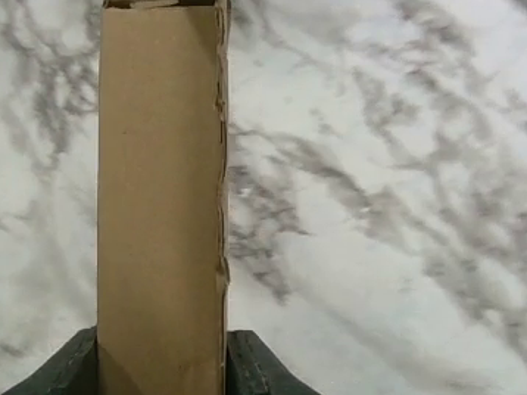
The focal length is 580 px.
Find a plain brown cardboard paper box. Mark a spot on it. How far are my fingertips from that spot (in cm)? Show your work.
Where the fingertips would meet: at (164, 339), depth ≈ 14.9 cm
Plain brown cardboard paper box: at (164, 84), depth ≈ 11.5 cm
Ahead = object depth − fingertip depth = 11.5 − 14.9 = -3.4 cm
Right of the fingertips ≈ 0.1 cm
Down from the fingertips ≈ -5.4 cm
Straight-line distance = √(ahead² + right² + down²) = √((-3.4)² + 0.1² + (-5.4)²) = 6.4 cm
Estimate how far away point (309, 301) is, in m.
0.385
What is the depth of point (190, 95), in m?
0.113
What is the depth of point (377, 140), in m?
0.441
